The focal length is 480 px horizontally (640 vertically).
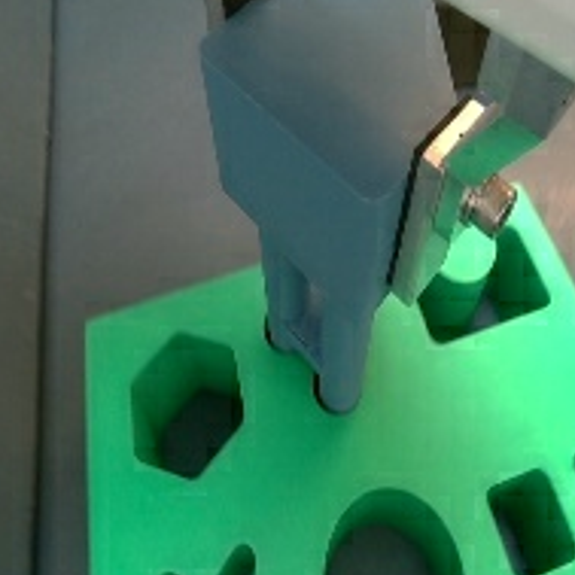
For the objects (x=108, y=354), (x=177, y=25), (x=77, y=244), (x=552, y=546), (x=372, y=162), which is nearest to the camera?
(x=372, y=162)

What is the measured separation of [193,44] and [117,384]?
25.2 centimetres

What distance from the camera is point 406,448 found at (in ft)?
0.654

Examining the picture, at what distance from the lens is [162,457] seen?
250 millimetres

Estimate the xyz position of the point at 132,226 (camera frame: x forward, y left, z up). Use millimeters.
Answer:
(318, 103, 30)

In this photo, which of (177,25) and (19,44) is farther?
(177,25)

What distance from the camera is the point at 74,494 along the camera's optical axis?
24.8 cm

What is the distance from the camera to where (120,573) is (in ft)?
0.609

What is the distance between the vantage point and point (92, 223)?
320 millimetres

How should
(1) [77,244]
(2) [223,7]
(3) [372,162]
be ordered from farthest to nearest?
(1) [77,244] > (2) [223,7] > (3) [372,162]

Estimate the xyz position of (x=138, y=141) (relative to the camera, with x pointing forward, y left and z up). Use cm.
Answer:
(34.8, 10.9, 8.0)

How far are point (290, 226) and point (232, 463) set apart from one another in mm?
97

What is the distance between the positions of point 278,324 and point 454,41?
0.220 m

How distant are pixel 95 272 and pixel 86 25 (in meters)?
0.198

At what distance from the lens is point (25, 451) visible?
0.813ft

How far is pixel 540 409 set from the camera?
0.203m

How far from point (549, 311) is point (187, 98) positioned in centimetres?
27.3

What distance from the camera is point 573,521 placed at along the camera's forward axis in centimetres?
18.4

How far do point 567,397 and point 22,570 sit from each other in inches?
10.05

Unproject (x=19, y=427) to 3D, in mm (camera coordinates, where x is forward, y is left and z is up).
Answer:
(250, 140, -55)

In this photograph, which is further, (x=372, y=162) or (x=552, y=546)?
(x=552, y=546)

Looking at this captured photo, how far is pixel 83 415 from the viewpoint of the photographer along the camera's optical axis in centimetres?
26.6
